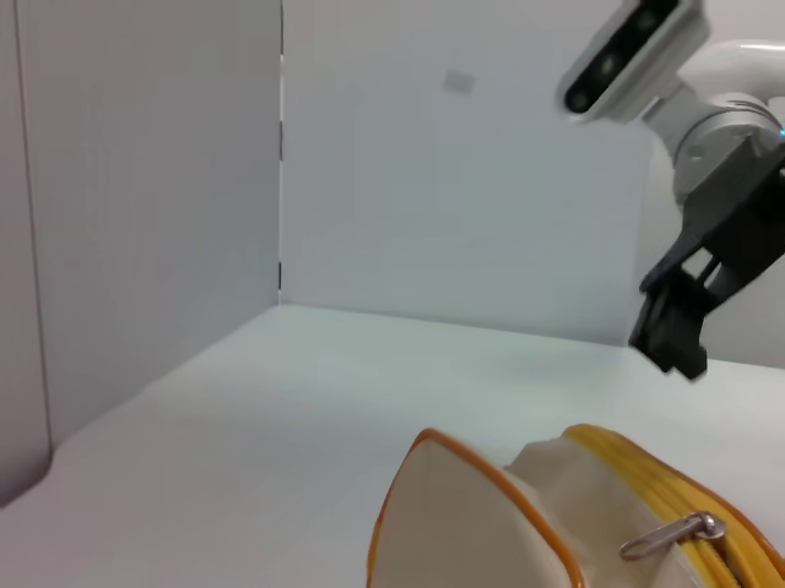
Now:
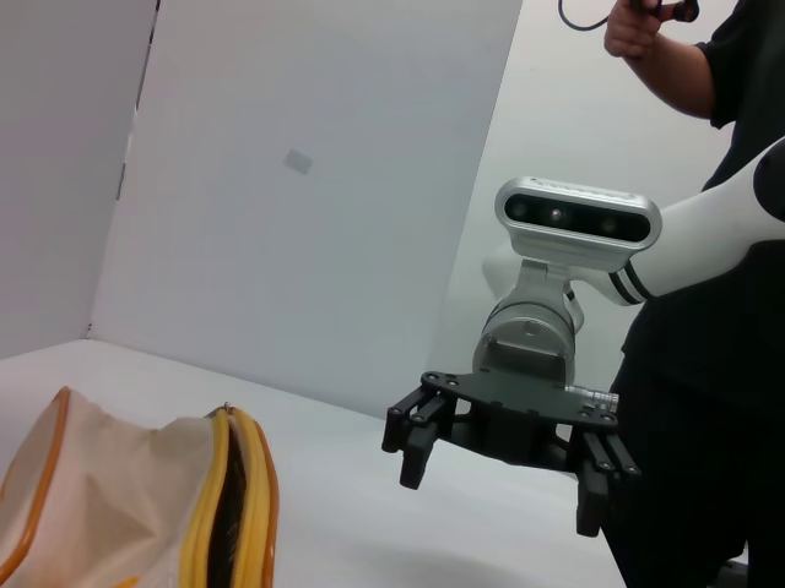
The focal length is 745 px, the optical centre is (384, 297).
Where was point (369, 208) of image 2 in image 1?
[546, 118]
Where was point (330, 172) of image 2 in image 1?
[496, 86]
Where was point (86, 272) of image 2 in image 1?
[267, 241]
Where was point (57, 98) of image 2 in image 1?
[212, 74]
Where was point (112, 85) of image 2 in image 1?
[256, 44]
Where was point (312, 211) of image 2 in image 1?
[482, 134]
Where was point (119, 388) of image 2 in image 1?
[329, 355]
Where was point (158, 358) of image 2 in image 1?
[351, 313]
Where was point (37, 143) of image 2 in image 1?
[204, 126]
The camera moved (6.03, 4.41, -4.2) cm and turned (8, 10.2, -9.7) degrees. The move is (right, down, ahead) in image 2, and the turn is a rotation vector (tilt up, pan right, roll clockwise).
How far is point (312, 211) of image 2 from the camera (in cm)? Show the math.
Match in image 1: (482, 134)
Lens distortion: small
Corrected for the turn = (482, 134) rotated by (-8, -10.2, 9.7) degrees = (365, 248)
Shift in x = 365 − 312 = 53 px
Pixels from centre = 365 − 384 = -19 px
Depth = (focal length × move right − pixels from centre × move ahead) / shift = (745 × 6.03 − (-19) × (-4.2)) / 53 = (4492.35 − 79.8) / 53 = 4412.55 / 53 = 83.3 cm
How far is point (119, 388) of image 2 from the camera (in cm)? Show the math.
Match in image 1: (329, 355)
Lens distortion: small
Corrected for the turn = (329, 355) rotated by (-8, -10.2, 9.7) degrees = (172, 442)
Shift in y = 442 − 388 = 54 px
Pixels from centre = 442 − 297 = 145 px
Depth = (focal length × move down − pixels from centre × move ahead) / shift = (745 × 4.41 − 145 × (-4.2)) / 54 = (3285.45 − (-609)) / 54 = 3894.45 / 54 = 72.1 cm
